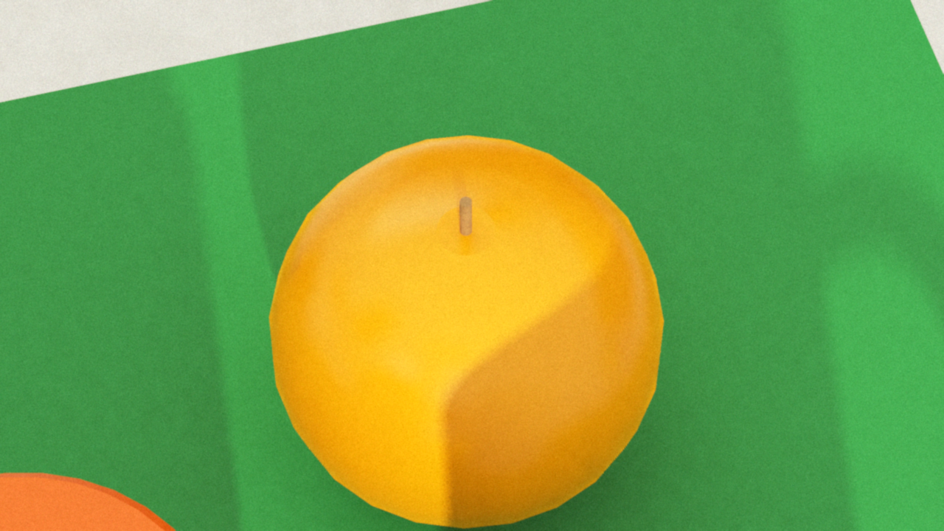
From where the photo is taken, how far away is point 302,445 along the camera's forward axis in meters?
0.627

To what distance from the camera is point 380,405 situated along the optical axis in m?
0.563

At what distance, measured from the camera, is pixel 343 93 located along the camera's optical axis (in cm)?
68.1

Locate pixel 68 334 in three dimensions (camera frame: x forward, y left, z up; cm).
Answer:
(64.3, 9.2, -1.6)

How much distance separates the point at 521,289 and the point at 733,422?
0.295ft

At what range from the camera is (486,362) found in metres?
0.557

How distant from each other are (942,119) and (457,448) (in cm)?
17.7

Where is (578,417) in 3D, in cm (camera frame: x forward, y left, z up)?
(56.7, -2.1, -3.1)

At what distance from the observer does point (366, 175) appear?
1.918 feet

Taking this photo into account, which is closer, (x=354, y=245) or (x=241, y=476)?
(x=354, y=245)

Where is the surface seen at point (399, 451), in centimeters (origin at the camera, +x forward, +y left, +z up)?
(56.6, 1.5, -3.7)

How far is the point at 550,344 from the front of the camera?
0.561 metres

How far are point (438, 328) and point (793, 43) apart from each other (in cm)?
17.0

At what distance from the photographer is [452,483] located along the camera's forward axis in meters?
0.569

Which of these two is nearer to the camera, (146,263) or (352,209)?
(352,209)

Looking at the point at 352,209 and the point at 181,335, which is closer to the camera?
the point at 352,209

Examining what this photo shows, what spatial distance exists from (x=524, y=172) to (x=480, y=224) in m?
0.019

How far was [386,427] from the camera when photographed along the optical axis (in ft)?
1.852

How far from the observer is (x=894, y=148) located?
67.1 cm

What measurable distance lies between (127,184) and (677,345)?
0.136 meters

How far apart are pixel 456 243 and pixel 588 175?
0.109m
